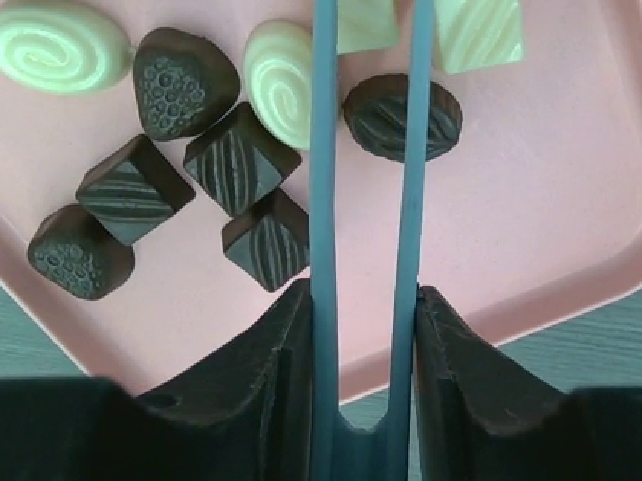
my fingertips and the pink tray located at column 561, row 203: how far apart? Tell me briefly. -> Measured from the fingertips, the pink tray is 8.7cm away.
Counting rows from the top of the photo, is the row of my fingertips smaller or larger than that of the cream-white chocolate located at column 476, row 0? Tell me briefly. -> The row number is larger for the fingertips.
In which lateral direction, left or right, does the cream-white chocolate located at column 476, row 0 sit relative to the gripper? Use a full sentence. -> To line up with the cream-white chocolate located at column 476, row 0, the gripper must shift right.
